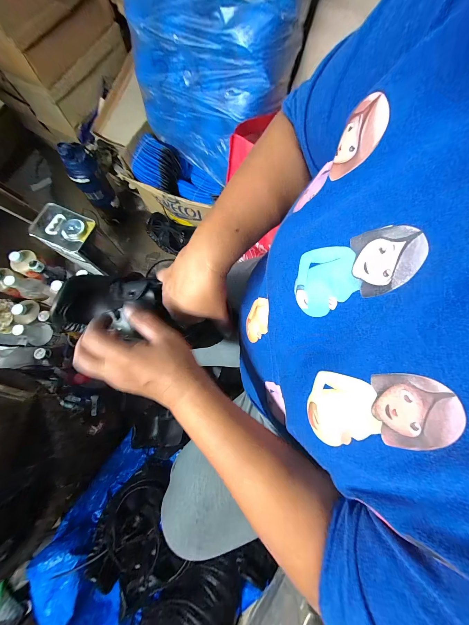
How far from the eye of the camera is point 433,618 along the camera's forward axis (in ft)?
0.393

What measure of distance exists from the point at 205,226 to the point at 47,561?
33.65 inches

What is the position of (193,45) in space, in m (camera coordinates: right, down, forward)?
(-0.081, -0.525, 0.462)

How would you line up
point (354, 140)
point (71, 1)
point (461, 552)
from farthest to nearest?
point (71, 1) > point (354, 140) > point (461, 552)

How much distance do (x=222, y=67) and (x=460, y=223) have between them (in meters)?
0.576

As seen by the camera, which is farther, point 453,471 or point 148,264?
point 148,264

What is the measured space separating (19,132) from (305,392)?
135.6cm

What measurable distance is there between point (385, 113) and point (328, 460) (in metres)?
0.234

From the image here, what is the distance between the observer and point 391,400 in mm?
144

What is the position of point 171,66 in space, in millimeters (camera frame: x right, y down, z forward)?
(-136, -533, 511)

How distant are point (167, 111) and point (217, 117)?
0.150 meters

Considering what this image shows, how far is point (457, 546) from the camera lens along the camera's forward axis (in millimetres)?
112

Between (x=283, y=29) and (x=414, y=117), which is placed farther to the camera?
(x=283, y=29)

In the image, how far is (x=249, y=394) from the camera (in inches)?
14.98

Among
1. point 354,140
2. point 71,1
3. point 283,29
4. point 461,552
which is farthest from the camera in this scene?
point 71,1

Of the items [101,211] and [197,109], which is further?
[101,211]

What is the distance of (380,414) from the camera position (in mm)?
147

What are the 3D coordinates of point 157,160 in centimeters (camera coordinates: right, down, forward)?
(-21.6, -42.7, 66.3)

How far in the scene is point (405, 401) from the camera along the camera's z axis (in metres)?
0.139

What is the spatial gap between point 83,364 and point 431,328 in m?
0.280

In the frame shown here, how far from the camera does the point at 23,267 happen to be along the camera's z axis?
0.716 m

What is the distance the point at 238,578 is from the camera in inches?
24.67

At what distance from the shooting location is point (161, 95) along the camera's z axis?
0.567 meters
